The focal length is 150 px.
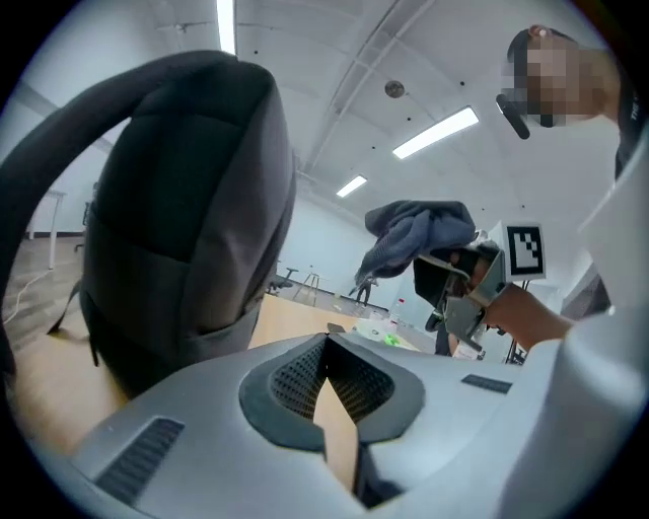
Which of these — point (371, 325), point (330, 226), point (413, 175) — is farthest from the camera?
point (330, 226)

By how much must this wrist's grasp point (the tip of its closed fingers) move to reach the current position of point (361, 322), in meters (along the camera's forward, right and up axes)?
(0.549, 0.156, -0.237)

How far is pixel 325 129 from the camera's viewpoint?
2606 millimetres

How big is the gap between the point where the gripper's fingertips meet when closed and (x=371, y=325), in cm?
61.3

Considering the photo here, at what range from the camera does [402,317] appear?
5.275 m

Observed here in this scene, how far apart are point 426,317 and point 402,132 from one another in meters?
5.304

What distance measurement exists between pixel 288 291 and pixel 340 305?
1.619 m

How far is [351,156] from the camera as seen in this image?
11.022ft

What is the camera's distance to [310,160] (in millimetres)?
3867

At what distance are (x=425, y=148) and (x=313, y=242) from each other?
3.836 metres

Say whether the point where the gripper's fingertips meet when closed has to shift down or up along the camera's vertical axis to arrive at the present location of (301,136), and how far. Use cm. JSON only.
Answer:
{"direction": "up", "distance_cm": 291.0}

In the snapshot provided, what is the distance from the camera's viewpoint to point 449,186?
2850mm

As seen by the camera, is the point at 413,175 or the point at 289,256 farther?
the point at 289,256

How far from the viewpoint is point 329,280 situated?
203.34 inches

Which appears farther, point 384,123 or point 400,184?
point 400,184

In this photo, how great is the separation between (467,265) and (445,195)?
4.569 meters

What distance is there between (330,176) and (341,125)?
2083mm

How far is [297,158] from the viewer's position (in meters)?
3.914

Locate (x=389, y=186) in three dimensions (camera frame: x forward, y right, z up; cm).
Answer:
(394.0, 183.5, 208.5)

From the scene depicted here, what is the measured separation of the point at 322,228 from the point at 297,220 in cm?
86.0

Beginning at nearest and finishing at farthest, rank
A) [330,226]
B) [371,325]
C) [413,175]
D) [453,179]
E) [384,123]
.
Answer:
[371,325]
[384,123]
[453,179]
[413,175]
[330,226]

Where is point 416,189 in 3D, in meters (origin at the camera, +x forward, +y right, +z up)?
(3.564, 2.440, 1.887)

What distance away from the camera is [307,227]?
4784mm

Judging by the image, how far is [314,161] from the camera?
3812 millimetres

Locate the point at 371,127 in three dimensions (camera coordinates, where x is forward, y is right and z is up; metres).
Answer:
(2.285, 0.866, 2.475)

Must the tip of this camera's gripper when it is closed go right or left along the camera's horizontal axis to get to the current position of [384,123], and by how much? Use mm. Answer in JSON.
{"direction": "right", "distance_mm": 1046}

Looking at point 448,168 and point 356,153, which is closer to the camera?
point 448,168
